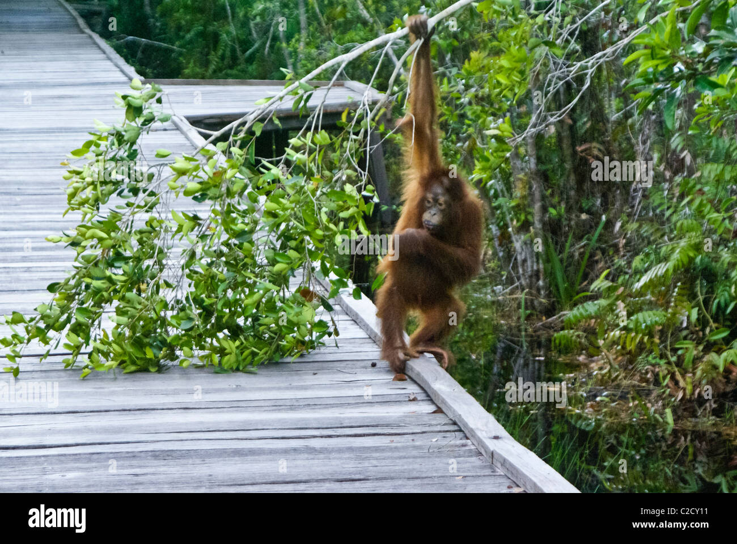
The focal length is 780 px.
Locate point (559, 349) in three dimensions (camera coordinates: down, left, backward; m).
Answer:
(0.75, -1.85, -7.52)

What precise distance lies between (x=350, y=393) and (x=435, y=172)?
5.70 ft

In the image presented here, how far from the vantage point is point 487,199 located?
31.1 feet

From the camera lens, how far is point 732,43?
259 centimetres

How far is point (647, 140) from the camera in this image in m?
7.12

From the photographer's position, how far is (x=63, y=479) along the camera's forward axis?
265 cm

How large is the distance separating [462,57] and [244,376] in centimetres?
718

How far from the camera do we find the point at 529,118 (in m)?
8.14

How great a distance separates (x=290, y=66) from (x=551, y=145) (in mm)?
7537

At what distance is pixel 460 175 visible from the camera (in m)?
4.98

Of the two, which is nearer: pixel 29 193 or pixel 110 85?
pixel 29 193

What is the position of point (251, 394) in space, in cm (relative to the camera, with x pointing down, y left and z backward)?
(55, 53, -352)

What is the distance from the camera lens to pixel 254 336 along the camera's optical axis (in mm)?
3926

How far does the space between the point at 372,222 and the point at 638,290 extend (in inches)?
249

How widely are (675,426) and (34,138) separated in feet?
21.7

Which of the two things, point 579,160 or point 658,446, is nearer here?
point 658,446

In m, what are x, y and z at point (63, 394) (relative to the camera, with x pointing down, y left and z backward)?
(0.55, 1.36, -3.47)

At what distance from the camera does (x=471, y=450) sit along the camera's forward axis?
297cm

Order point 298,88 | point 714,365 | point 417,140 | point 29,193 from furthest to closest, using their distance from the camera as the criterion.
point 29,193, point 714,365, point 417,140, point 298,88

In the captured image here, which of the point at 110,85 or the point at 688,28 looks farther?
the point at 110,85

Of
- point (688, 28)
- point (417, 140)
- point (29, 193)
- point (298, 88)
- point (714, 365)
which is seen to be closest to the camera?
point (688, 28)

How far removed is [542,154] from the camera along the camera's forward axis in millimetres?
8383

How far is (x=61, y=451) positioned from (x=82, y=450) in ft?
0.25
